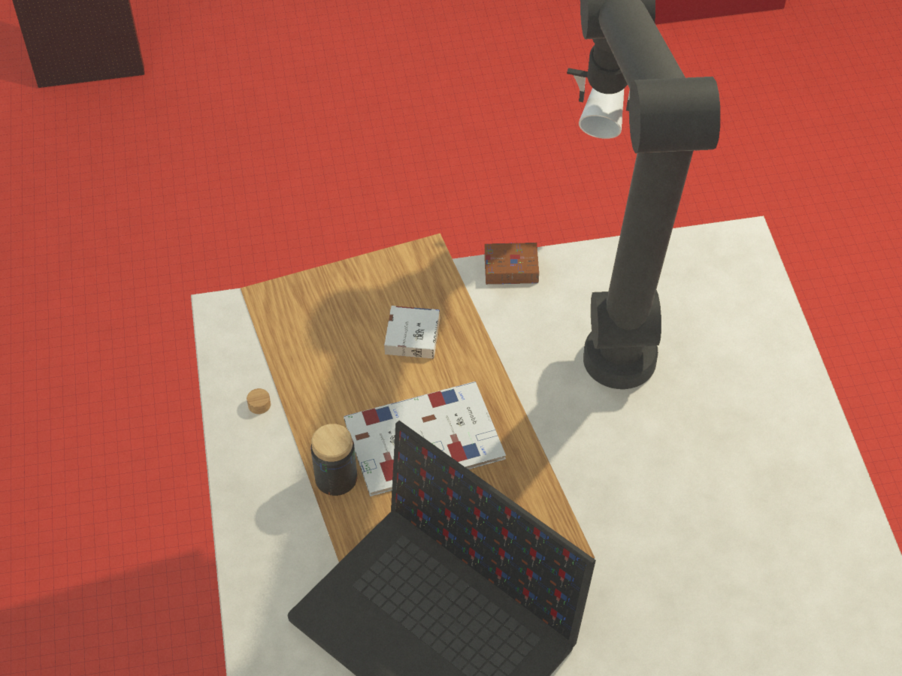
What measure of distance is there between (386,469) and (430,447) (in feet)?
0.80

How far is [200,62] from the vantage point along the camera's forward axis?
4043 millimetres

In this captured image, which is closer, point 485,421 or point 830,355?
point 485,421

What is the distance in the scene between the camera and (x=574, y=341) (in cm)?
251.6

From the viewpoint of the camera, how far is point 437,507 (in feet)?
7.22

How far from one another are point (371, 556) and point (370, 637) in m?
0.13

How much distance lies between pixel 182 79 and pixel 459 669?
2301 mm

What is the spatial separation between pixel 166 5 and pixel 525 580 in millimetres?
2549

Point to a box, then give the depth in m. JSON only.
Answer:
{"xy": [412, 332], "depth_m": 2.494}

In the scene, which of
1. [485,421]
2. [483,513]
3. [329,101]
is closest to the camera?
[483,513]

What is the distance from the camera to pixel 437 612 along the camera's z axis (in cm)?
219.8

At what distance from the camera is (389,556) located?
7.398ft

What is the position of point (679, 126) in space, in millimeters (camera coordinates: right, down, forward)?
(279, -259, 1866)

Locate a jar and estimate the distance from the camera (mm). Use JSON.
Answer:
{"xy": [334, 460], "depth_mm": 2254}

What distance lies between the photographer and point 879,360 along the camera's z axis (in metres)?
3.43

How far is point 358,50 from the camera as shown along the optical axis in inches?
160.20

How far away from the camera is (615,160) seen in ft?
12.52

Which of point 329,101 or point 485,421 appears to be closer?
point 485,421

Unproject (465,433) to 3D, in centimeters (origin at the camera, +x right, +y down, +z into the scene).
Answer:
(2.3, 14.9, 239.1)
